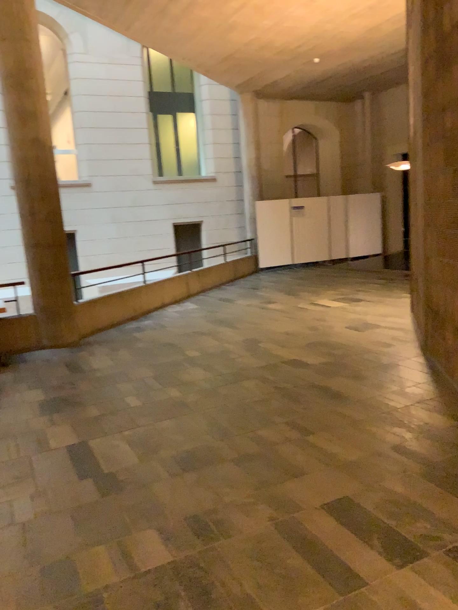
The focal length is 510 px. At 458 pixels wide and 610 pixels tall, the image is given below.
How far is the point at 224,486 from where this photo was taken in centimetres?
300

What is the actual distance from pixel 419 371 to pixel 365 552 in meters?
2.64

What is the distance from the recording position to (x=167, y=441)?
369 centimetres

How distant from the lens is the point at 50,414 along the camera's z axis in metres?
4.39

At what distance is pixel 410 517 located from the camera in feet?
8.44

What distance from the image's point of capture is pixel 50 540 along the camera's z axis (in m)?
2.62

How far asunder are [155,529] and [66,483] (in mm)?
843

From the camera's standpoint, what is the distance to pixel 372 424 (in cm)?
370

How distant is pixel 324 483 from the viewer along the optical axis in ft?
9.67

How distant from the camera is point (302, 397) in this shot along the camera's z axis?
4.34 m

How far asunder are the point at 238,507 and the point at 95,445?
4.56 feet

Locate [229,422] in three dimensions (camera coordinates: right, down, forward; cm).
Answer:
(-1, 92, 396)

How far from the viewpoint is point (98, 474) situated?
3.27m

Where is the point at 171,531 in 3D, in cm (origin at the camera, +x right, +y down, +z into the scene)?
(-30, 117, 260)

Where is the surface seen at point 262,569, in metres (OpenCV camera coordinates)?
(0.15, 1.20, 2.28)
